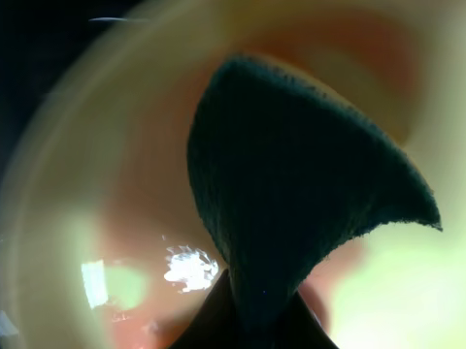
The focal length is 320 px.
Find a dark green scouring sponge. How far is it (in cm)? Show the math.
Location: (304, 178)
Opposite edges: (222, 66), (331, 250)
Apparent size = sqrt((331 - 222)^2 + (250 - 66)^2) = 214 px
Actual size: about 5.1 cm
Distance from the camera = focal length * actual size / apparent size = 320 * 5.1 / 214 = 7.6 cm
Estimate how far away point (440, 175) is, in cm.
9.9
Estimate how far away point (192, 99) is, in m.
0.077
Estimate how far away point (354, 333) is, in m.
0.114
